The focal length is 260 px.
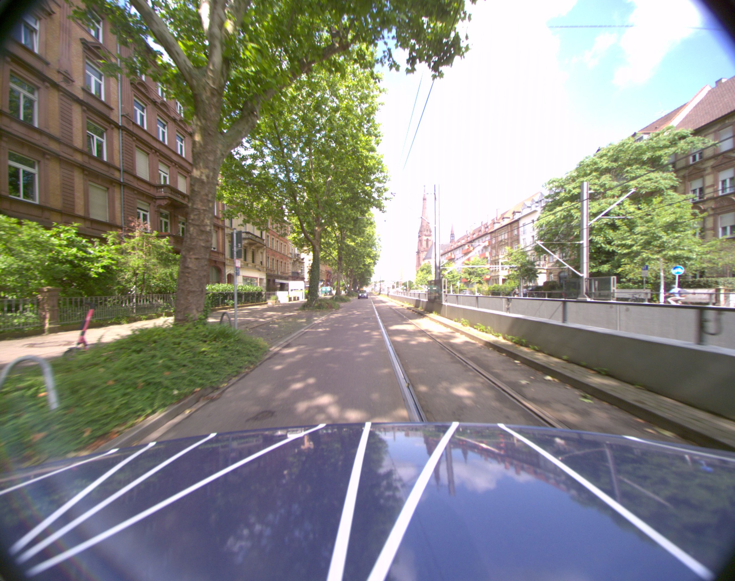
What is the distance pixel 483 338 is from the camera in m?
7.72

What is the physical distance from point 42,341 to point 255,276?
29.6m

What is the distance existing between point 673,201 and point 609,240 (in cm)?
586

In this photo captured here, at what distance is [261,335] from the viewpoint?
9.38 metres

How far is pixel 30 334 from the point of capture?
304 inches

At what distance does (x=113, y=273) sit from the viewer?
10.9 metres

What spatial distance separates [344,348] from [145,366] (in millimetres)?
4420

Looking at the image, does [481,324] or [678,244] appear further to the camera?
[678,244]

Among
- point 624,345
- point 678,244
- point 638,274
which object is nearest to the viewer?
point 624,345

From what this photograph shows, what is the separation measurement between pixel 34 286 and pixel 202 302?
6.74 meters

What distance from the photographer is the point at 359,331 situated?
10.5 meters

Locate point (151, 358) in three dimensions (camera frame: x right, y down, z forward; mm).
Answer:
(-3552, 1063, 4220)

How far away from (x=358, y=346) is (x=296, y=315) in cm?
967

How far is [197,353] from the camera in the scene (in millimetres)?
4833

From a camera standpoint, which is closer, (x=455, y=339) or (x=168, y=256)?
(x=455, y=339)

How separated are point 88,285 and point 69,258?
1.12 m

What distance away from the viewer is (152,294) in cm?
1378

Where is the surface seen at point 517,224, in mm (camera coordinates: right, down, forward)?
(30131, -13947, 52203)

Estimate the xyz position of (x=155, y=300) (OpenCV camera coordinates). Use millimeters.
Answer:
(-10107, 321, 12238)

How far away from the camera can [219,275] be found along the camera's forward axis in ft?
94.0

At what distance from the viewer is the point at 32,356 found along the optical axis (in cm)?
616

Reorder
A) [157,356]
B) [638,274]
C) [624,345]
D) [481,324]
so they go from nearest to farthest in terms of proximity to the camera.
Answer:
[157,356]
[481,324]
[624,345]
[638,274]

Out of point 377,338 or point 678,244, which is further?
point 678,244
